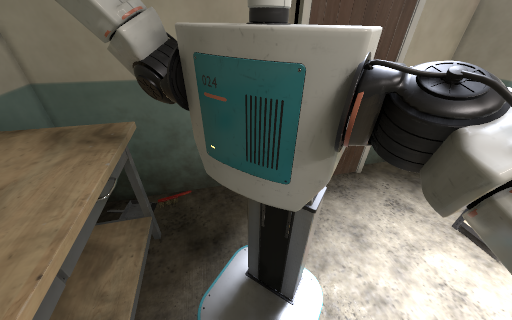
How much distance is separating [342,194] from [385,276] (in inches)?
29.49

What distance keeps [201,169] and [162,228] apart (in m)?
0.566

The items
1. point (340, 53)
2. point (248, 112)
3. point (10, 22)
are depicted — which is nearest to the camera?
point (340, 53)

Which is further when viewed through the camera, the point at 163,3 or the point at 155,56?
the point at 163,3

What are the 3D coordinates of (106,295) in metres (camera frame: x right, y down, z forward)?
(-0.709, 0.642, 0.971)

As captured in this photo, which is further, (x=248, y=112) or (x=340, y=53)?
(x=248, y=112)

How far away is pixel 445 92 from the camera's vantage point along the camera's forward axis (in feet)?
0.665

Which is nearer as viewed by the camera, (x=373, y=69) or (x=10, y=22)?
(x=373, y=69)

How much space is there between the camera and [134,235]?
1244mm

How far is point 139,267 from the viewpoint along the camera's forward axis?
1.084 meters

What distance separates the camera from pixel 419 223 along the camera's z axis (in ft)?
5.451

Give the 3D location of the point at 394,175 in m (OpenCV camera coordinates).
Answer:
(1.477, 0.165, 2.185)

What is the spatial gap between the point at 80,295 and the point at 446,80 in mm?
1466

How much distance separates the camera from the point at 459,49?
1.778m

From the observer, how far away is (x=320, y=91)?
0.261m

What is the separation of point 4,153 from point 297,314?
139.0cm

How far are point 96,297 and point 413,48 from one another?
2.690 metres

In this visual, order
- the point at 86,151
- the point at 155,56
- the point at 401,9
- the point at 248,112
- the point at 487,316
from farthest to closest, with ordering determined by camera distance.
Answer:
the point at 401,9, the point at 487,316, the point at 86,151, the point at 155,56, the point at 248,112

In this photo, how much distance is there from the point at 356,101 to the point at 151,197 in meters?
1.976

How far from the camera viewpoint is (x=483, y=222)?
7.52 inches

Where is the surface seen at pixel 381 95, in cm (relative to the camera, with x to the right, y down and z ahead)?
(14.4, -7.4, 23.5)

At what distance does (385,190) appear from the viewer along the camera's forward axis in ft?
6.512

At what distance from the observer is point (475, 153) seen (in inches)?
6.95
